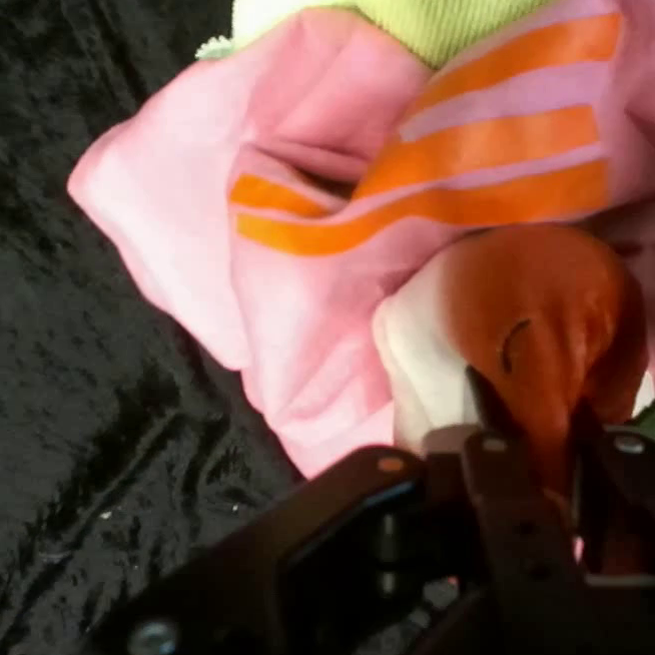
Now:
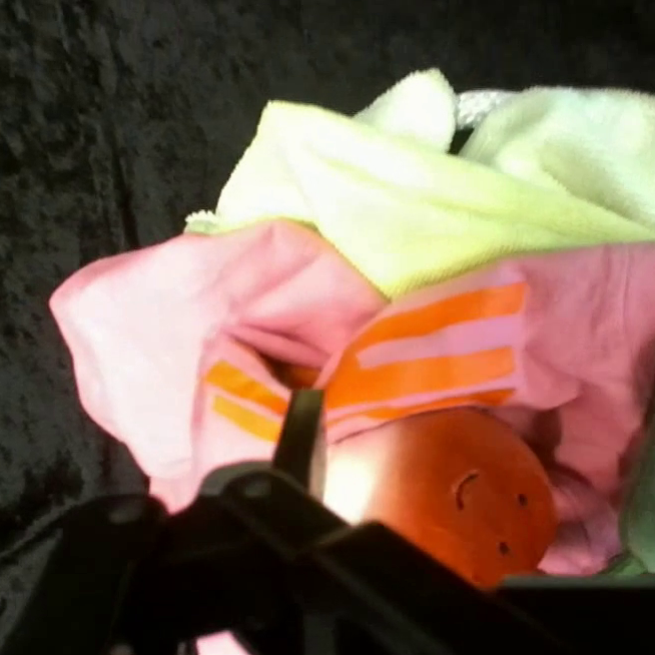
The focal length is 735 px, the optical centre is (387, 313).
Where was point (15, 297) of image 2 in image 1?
[37, 206]
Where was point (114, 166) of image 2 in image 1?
[94, 12]
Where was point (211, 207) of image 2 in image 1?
[224, 32]
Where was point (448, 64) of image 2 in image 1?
out of view
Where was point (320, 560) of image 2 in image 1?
on the gripper
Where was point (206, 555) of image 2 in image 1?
on the gripper
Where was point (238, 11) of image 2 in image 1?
out of view
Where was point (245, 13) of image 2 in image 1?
out of view
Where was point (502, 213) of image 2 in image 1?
out of view
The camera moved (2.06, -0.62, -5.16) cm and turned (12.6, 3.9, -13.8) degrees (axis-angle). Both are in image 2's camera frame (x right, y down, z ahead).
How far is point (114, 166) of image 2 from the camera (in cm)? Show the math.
Match in image 1: (94, 12)
Lens distortion: small
Without the rotation = (94, 12) rotated by (-12.6, -3.9, 13.8) degrees = (117, 119)
Shift in y = 119 − 166 = -47 px
Pixels from centre = 119 − 313 = -194 px
Depth = (focal length × move down − pixels from centre × move ahead) / shift = (735 × (-0.62) − (-194) × (-5.16)) / (-47) = (-455.7 − 1001.04) / (-47) = -1456.74 / (-47) = 31.0 cm
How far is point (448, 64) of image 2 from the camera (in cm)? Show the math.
Match in image 1: out of view, so can't triangulate
Depth by eye ≈ 29.2 cm
